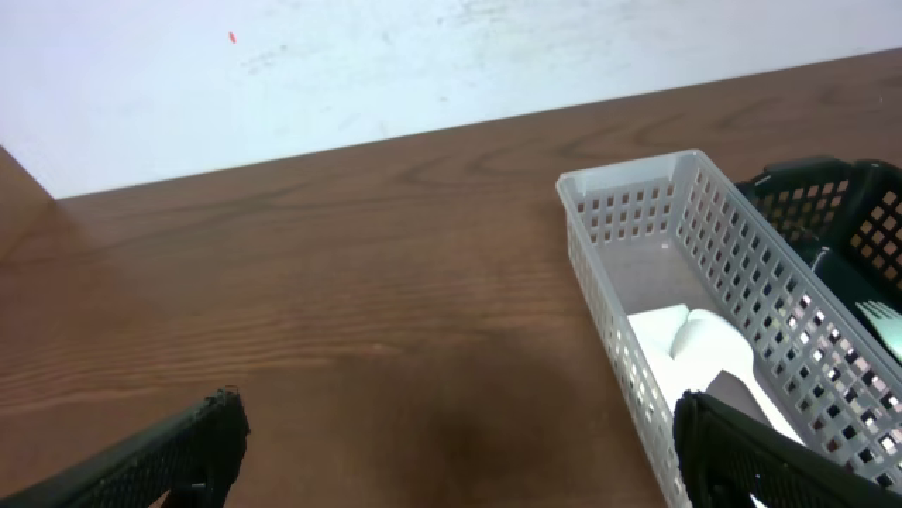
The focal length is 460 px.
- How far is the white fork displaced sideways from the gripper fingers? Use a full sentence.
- The left/right gap between the gripper fingers and the white fork measures 0.322 meters to the right.
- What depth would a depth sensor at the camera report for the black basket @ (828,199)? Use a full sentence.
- From where the picture was taken, the black basket is about 0.363 meters away.
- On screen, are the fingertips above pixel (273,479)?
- Yes.
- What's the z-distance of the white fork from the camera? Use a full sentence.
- The photo places the white fork at a depth of 0.341 meters.
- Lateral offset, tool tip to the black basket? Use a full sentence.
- The left/right gap between the gripper fingers and the black basket measures 0.300 meters to the right.
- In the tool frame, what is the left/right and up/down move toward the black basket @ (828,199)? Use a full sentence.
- To center the black basket @ (828,199) on the tool axis, the gripper moves 0.300 meters to the right and 0.048 meters down.
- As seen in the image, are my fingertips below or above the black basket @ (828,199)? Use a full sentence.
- In the image, the fingertips are below the black basket @ (828,199).
